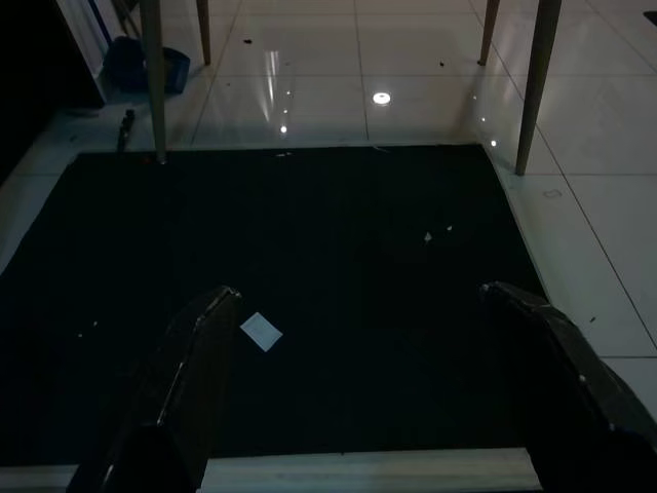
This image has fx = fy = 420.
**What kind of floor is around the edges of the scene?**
The floor is made of shiny, pale tiles.

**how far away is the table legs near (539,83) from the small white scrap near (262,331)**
864 mm

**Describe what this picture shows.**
A dim view past two dark gripper fingers shows a dark mat with a pale square piece and small bits of debris on it, with furniture legs and a blue object beyond.

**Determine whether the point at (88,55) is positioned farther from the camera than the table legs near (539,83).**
yep

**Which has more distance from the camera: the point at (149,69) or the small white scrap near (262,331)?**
the point at (149,69)

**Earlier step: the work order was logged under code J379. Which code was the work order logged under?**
J379

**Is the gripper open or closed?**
The gripper is open, with its two fingers spread wide apart.

